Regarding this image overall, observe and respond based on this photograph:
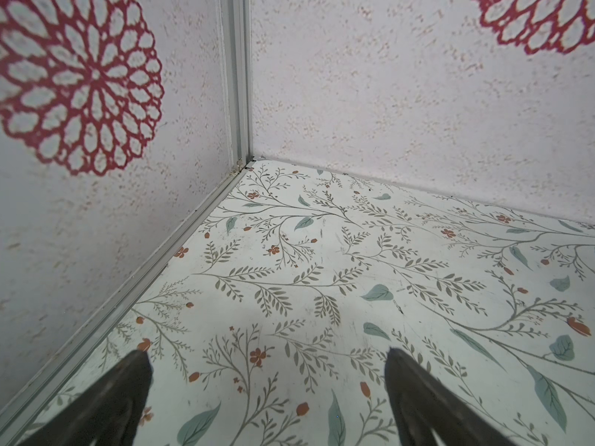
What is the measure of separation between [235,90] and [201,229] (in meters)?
0.241

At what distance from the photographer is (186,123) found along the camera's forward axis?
337mm

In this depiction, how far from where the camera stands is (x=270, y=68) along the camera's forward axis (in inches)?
15.95

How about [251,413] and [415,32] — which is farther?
[415,32]

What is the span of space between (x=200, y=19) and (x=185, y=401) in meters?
0.395

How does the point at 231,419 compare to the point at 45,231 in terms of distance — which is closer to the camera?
the point at 231,419

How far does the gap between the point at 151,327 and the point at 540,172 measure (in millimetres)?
519

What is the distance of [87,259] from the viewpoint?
0.240 meters

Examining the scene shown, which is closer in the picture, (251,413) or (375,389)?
(251,413)

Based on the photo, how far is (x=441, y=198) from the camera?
38.6cm

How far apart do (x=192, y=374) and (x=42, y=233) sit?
17.6 cm

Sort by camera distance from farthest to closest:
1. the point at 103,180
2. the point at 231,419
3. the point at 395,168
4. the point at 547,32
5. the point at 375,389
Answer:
the point at 395,168 → the point at 547,32 → the point at 103,180 → the point at 375,389 → the point at 231,419

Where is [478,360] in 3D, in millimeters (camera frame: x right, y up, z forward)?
(145, -104, 220)

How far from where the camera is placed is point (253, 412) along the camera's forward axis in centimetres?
17.5

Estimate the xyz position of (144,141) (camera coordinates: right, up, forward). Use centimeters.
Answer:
(-18.2, 9.0, 27.7)

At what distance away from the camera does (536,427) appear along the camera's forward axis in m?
0.190

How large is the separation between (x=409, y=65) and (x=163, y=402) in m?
0.444

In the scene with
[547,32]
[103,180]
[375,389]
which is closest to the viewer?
[375,389]

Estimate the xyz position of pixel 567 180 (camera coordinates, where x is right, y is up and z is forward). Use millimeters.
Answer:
(363, 55, 380)

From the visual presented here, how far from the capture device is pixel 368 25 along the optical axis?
341 millimetres

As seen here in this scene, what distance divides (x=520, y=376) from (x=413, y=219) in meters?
0.178

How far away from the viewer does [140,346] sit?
198 mm

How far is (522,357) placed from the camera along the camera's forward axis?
226 millimetres
